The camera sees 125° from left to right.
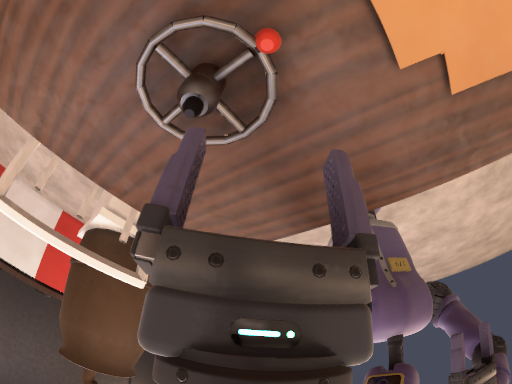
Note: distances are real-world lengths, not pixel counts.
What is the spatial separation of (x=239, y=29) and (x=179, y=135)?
5.90 inches

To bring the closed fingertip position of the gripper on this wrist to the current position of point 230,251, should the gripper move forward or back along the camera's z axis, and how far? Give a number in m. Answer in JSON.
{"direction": "back", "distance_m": 0.060}

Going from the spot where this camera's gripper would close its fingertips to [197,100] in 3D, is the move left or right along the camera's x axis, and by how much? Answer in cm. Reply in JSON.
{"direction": "left", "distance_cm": 6.0}

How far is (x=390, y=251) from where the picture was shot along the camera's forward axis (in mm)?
500

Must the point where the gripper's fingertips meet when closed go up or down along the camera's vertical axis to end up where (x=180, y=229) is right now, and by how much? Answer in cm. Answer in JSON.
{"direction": "down", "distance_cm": 3.6}

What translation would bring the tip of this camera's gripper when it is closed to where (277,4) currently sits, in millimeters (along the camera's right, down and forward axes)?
(14, -157, 47)

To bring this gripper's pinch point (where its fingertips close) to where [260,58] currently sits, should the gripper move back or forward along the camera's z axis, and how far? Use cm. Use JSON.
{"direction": "forward", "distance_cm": 6.7}

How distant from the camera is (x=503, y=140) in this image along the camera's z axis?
0.793 ft

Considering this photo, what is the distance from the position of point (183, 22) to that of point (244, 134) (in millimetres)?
144

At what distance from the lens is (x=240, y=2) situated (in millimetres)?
175

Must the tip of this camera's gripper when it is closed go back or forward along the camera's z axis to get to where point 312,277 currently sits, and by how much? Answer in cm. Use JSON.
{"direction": "back", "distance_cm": 6.2}

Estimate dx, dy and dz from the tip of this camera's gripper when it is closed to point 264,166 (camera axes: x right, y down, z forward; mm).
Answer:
(6, -15, 229)

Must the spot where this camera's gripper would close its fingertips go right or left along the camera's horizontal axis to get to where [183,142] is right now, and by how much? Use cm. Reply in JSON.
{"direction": "left", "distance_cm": 4.2}

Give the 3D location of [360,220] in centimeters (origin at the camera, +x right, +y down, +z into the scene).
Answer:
(4.5, 1.2, 9.4)

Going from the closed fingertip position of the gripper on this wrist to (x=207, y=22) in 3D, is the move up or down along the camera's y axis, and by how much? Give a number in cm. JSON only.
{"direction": "up", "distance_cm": 12.6}

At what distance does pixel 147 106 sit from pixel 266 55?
0.485 feet

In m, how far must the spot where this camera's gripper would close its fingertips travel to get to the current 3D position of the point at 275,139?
0.192

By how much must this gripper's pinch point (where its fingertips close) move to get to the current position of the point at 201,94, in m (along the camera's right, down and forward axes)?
(-0.057, -0.065, 0.071)

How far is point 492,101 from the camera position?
0.199 meters

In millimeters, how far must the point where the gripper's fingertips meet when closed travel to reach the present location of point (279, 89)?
158
